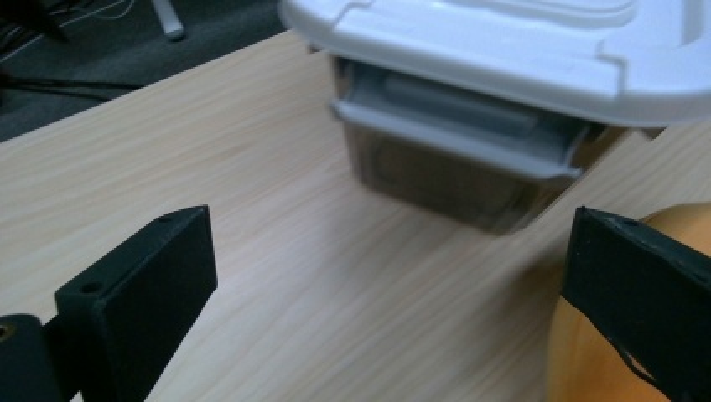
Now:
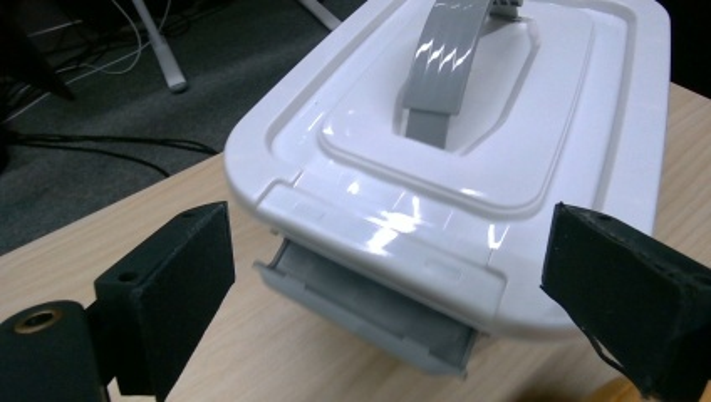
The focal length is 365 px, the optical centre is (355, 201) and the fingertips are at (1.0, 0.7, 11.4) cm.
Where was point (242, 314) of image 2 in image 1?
[254, 194]
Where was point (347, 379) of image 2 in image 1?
[361, 249]
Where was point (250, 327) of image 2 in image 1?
[261, 205]
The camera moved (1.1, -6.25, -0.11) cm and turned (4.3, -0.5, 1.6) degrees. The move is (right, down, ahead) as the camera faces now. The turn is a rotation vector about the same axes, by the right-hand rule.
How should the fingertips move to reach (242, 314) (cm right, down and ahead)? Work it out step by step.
In image 1: (254, 194)
Lens distortion: small
Corrected for the turn = (254, 194) rotated by (-4.3, 0.5, -1.6) degrees = (257, 224)
Shift in y = 224 − 314 = -90 px
Pixels from centre = 224 − 201 = 23 px
Depth = (focal length × move down − pixels from centre × move ahead) ÷ shift = (365 × (-6.25) − 23 × (-0.11)) ÷ (-90) = (-2281.25 − (-2.53)) ÷ (-90) = -2278.72 ÷ (-90) = 25.3 cm
Right of the camera = (x − centre x) × depth ÷ focal length = (242 − 355) × 25.3 ÷ 365 = -7.8 cm
Down from the camera = (y − centre y) × depth ÷ focal length = (314 − 201) × 25.3 ÷ 365 = 7.8 cm
Offset = (right, down, depth) − fingertips = (-7.8, 7.8, 25.3) − (1.0, 0.7, 11.4) = (-8.8, 7.1, 13.9) cm
If I closed now, would that point be between the fingertips? no
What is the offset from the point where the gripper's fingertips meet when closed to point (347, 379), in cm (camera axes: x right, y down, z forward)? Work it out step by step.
In image 1: (361, 249)
Lens distortion: small
Corrected for the turn = (361, 249) rotated by (-4.3, 0.5, -1.6) degrees = (366, 277)
Shift in y = 277 − 379 = -102 px
Pixels from centre = 277 − 201 = 76 px
Depth = (focal length × move down − pixels from centre × move ahead) ÷ shift = (365 × (-6.25) − 76 × (-0.11)) ÷ (-102) = (-2281.25 − (-8.36)) ÷ (-102) = -2272.89 ÷ (-102) = 22.3 cm
Right of the camera = (x − centre x) × depth ÷ focal length = (347 − 355) × 22.3 ÷ 365 = -0.5 cm
Down from the camera = (y − centre y) × depth ÷ focal length = (379 − 201) × 22.3 ÷ 365 = 10.9 cm
Offset = (right, down, depth) − fingertips = (-0.5, 10.9, 22.3) − (1.0, 0.7, 11.4) = (-1.5, 10.2, 10.9) cm
If I closed now, would that point be between the fingertips? no
